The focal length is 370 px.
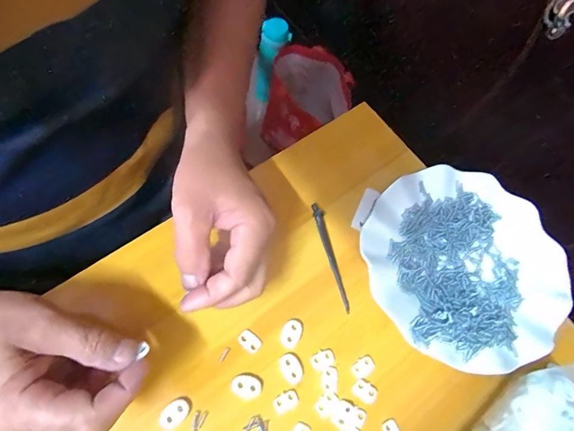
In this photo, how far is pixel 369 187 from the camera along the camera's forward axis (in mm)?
375

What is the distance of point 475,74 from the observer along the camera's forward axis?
638 millimetres

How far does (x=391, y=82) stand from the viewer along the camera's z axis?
750 mm

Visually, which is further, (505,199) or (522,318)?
(505,199)

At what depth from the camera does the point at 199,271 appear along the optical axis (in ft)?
0.829

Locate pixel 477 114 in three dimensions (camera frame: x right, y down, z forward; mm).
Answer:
(343, -182, 685)

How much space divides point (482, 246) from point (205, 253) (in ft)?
0.906

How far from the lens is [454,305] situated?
331 mm

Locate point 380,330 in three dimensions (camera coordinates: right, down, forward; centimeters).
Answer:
(8.1, 10.1, 32.5)

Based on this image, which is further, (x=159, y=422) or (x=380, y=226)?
(x=380, y=226)

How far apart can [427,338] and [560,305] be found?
0.132 m

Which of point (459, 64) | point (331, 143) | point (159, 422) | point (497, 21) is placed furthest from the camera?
point (459, 64)

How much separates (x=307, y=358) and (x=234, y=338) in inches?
2.51

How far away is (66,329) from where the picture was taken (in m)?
0.221

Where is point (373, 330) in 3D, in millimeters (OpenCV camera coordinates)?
(75, 101, 325)

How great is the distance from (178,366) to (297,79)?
72.7cm

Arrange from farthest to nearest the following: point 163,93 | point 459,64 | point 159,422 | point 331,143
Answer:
point 459,64 → point 331,143 → point 163,93 → point 159,422

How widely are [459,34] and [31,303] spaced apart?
2.290 feet

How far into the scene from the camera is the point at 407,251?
1.150ft

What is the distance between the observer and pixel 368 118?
0.412 m

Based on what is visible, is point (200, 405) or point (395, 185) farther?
point (395, 185)

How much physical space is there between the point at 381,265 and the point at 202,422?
0.640 feet

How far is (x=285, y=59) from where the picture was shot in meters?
0.847
